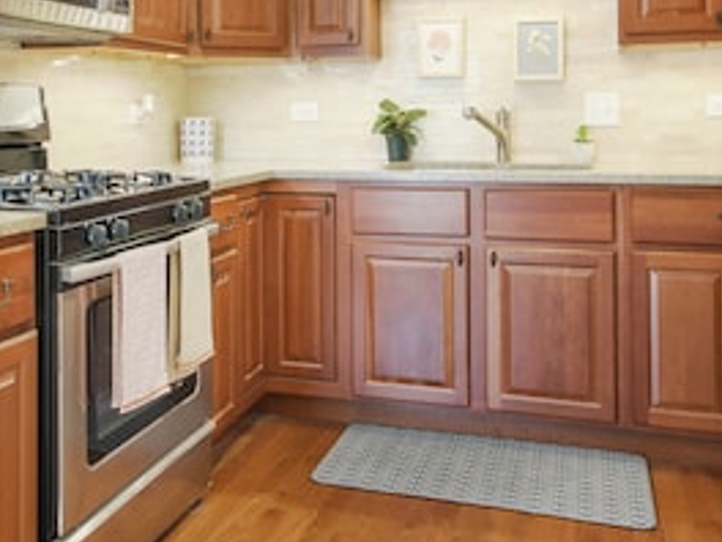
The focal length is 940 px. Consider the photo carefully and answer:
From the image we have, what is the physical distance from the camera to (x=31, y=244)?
189cm

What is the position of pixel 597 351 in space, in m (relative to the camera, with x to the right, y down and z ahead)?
(0.77, 0.26, 3.21)

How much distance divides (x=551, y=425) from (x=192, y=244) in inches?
59.7

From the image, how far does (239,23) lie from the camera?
11.4 ft

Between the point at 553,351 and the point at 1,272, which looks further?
the point at 553,351

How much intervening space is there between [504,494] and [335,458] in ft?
1.87

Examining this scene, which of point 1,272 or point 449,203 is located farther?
point 449,203

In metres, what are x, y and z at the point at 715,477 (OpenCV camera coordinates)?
(1.10, 0.64, 3.14)

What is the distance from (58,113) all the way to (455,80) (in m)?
1.61

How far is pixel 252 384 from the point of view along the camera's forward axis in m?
3.35

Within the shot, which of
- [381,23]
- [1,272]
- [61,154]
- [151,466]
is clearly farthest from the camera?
[381,23]

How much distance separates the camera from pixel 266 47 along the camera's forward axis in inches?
141

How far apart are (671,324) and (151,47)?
1940mm

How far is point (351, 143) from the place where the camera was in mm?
3911

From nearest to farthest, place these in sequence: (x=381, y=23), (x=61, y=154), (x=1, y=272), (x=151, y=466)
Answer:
(x=1, y=272) → (x=151, y=466) → (x=61, y=154) → (x=381, y=23)

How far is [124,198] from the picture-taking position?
85.5 inches

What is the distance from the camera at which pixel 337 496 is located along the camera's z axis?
2865 millimetres

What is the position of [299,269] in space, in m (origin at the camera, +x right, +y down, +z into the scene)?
(-0.23, -0.01, 3.41)

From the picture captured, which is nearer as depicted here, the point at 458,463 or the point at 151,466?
the point at 151,466

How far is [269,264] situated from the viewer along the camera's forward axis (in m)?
3.41

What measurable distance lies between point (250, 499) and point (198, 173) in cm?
110

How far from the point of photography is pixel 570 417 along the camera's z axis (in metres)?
3.27

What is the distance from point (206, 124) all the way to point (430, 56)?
0.96m
